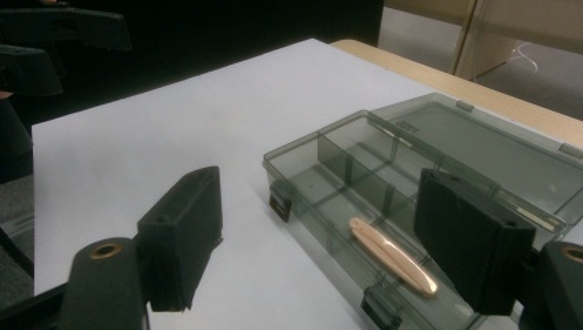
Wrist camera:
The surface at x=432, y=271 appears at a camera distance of nine inches.
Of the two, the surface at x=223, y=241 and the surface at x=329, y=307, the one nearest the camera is the surface at x=329, y=307.
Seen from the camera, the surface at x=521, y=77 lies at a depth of sixty-seven inches.
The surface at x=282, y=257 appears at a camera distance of ten inches.
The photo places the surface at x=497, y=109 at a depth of sixteen inches.
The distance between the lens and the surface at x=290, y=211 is ten inches.
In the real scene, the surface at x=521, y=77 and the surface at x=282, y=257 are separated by eighty-two inches, point to point.
